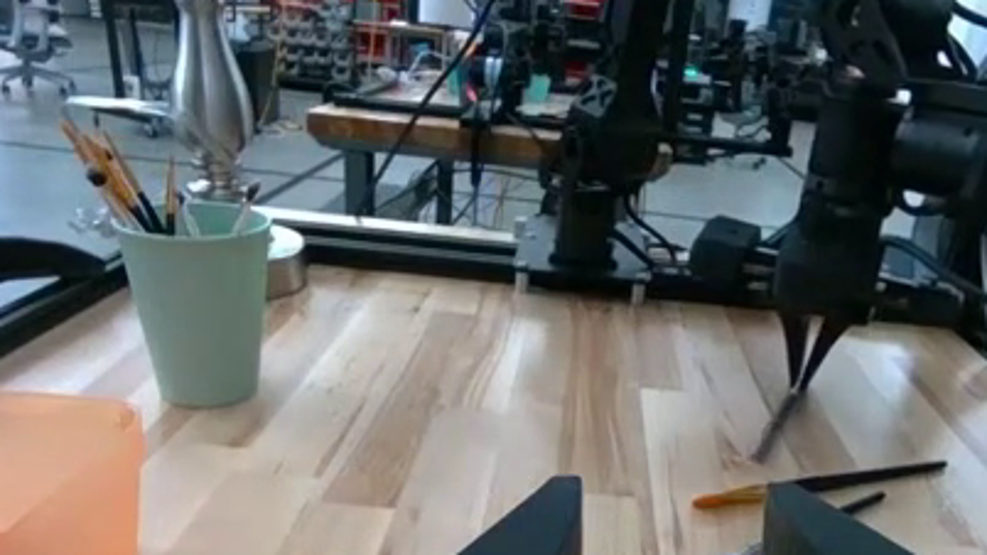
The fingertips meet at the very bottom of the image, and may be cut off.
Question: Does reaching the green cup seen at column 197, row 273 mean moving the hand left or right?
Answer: left

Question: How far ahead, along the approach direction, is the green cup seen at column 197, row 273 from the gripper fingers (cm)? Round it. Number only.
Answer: 33

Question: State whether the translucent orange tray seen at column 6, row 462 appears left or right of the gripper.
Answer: left

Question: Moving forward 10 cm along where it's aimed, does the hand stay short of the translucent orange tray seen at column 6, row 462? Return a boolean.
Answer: True

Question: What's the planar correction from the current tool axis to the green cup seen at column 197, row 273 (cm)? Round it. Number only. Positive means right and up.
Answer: -24, -3

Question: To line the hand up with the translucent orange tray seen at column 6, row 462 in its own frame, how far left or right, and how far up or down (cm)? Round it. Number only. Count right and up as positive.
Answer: -27, -9

